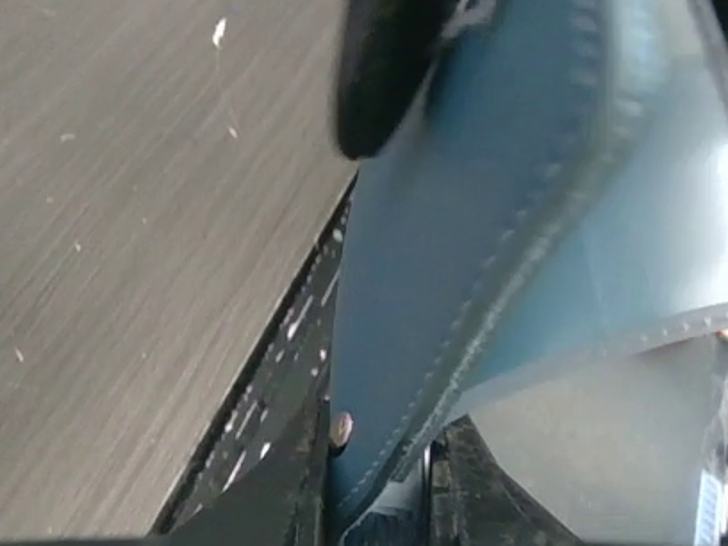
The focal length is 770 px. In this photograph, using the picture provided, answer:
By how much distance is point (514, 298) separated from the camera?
88 millimetres

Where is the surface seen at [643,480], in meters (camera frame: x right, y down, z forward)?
(0.265, 0.197, 0.712)

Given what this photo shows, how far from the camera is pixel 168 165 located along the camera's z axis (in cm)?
54.1

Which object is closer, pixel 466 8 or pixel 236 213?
pixel 466 8

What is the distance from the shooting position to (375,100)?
106mm

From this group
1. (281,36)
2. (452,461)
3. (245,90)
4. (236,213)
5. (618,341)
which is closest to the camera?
(618,341)

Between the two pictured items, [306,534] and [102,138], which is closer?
[306,534]

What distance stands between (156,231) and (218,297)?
5.9 centimetres

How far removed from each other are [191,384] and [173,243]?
97 millimetres

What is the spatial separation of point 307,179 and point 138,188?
0.465ft

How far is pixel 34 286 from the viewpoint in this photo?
453 millimetres

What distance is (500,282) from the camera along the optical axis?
8.7 cm

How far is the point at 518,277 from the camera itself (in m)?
0.086

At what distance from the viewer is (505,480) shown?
10.0 cm

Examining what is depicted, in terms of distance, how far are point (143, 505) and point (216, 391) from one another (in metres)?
0.086

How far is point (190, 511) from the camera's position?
45.4cm

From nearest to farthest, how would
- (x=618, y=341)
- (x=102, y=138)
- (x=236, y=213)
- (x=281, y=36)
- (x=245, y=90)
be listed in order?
1. (x=618, y=341)
2. (x=102, y=138)
3. (x=236, y=213)
4. (x=245, y=90)
5. (x=281, y=36)

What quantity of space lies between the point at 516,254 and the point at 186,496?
41.5 cm

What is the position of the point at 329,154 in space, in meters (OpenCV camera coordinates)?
(-0.028, -0.096, 0.637)

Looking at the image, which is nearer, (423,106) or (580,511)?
(423,106)

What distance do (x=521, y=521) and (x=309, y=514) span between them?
0.088 ft

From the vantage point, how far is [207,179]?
1.821ft

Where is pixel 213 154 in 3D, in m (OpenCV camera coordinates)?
(-0.108, -0.085, 0.567)
